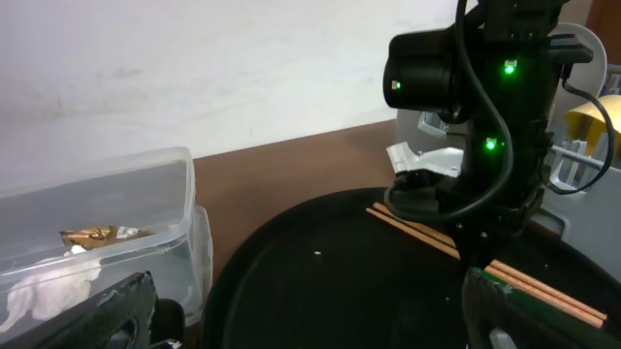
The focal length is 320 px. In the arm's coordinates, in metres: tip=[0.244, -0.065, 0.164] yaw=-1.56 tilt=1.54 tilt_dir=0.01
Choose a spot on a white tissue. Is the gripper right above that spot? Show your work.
White tissue: pixel (49, 292)
Spot straight below the gripper: below the image
Gap right in the image ≈ -0.254 m
Gap up in the image ≈ 0.137 m
Image right, in the arm's axes = (cos(yaw), sin(yaw)) = (cos(-1.56), sin(-1.56)) = (0.011, -1.000)
Image up, in the arm's axes = (-sin(yaw), cos(yaw)) = (1.000, 0.011)
Move = gap right × image right + gap up × image up = -0.254 × (0.011, -1.000) + 0.137 × (1.000, 0.011) = (0.134, 0.256) m
Target = tip + move = (0.244, -0.065) + (0.134, 0.256) = (0.378, 0.191) m
Length of the move = √(0.134² + 0.256²) = 0.289 m
Lined up (within 0.02 m)? 0.289 ≥ 0.02, so no
